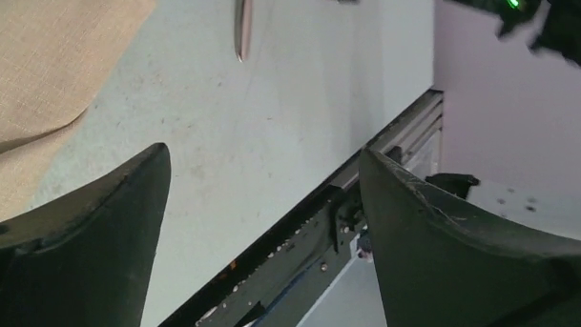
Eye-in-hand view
gripper approach distance the cloth @ column 27, row 7 - 8 cm
lateral correction for the cloth @ column 27, row 7 - left
